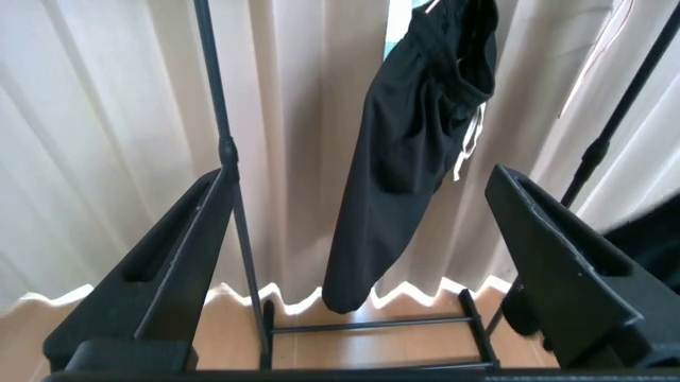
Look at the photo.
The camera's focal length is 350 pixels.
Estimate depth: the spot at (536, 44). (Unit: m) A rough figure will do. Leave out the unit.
0.77
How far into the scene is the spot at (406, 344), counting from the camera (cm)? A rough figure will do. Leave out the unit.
125
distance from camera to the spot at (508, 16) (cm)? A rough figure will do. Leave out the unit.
70
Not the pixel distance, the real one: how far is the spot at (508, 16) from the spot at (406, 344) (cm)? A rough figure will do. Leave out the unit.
106
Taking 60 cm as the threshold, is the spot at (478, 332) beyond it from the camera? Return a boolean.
true
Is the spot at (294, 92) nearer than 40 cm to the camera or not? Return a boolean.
false
